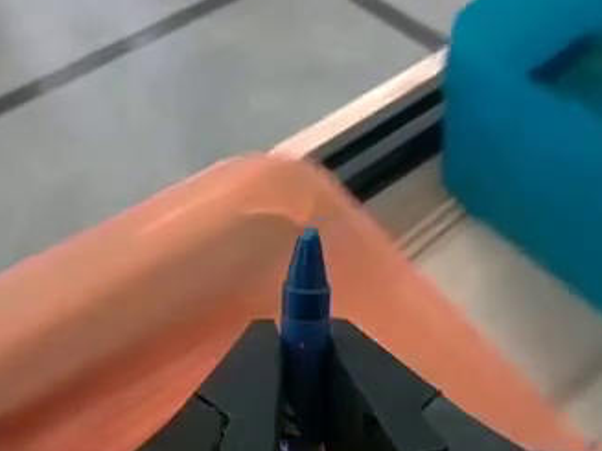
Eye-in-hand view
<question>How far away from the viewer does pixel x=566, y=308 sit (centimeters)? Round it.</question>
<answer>21 cm.</answer>
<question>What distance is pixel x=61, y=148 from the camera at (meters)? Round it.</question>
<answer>1.47 m.</answer>
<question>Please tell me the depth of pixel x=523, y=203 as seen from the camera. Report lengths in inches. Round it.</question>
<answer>8 in.</answer>
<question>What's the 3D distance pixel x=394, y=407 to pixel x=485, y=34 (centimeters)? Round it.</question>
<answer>17 cm.</answer>
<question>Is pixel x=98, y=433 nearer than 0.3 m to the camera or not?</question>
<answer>Yes.</answer>
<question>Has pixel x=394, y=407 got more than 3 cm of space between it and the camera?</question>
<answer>Yes.</answer>
